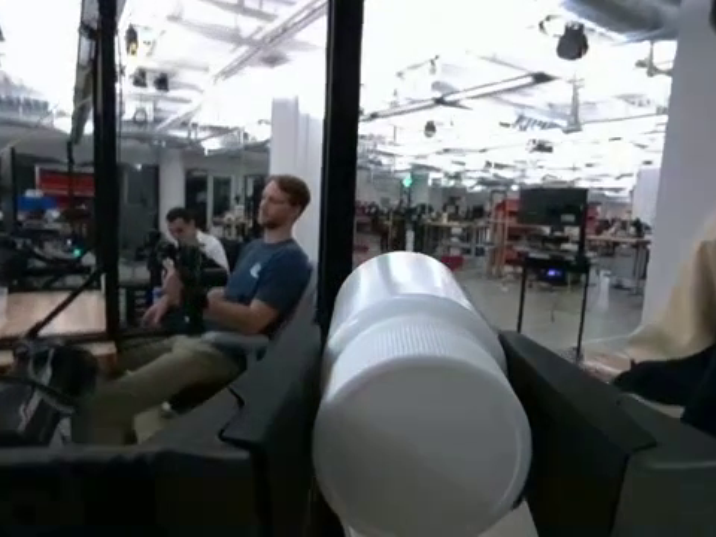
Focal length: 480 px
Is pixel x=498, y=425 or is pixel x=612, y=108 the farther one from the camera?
Pixel x=612, y=108
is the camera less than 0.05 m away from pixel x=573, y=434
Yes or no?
No
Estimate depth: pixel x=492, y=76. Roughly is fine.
4.8 m
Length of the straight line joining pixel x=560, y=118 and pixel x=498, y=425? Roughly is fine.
5.4 m
